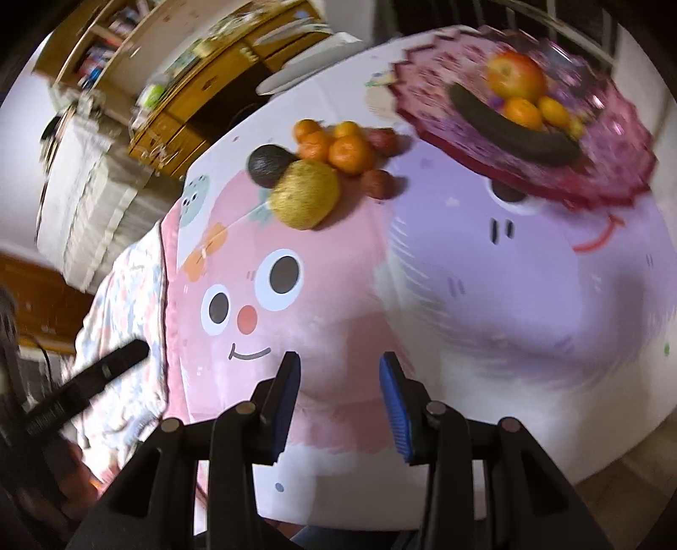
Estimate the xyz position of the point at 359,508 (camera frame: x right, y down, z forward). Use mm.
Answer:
(18, 210, 186)

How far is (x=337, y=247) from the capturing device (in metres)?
0.250

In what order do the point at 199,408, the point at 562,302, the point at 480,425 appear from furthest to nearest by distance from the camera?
the point at 199,408
the point at 562,302
the point at 480,425

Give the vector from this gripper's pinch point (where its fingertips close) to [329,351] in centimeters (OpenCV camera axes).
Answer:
(-1.1, 1.8, 10.3)

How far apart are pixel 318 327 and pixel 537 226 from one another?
0.221 meters

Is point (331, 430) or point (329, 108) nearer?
point (331, 430)

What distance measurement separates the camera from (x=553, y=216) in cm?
16.3

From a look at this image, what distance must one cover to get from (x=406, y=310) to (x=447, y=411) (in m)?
0.140

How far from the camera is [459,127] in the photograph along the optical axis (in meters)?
0.191

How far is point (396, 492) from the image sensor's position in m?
0.177

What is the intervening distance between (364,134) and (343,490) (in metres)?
0.384

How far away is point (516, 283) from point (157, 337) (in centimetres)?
77.3

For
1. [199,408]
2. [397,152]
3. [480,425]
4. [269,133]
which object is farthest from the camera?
[269,133]

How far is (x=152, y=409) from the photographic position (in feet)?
1.755

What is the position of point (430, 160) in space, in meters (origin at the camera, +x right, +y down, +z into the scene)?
(0.090, -0.132, 0.225)

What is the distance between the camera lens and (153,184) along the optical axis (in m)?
1.111

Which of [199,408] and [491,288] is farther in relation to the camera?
[199,408]

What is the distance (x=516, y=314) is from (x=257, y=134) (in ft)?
1.459

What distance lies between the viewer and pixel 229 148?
394mm

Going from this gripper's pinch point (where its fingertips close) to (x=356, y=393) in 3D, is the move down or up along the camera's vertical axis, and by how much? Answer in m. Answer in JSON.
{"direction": "down", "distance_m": 0.052}

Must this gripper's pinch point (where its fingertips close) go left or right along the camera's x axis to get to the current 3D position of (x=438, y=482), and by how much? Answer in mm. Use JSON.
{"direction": "right", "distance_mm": 23}

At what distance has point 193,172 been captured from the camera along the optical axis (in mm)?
442

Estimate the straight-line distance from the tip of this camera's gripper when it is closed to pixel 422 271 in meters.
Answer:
0.118

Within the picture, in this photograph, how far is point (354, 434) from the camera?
0.675ft

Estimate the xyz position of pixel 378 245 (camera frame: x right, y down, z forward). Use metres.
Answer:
(0.035, -0.042, 0.231)

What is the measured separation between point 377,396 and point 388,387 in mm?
120

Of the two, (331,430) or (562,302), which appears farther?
(331,430)
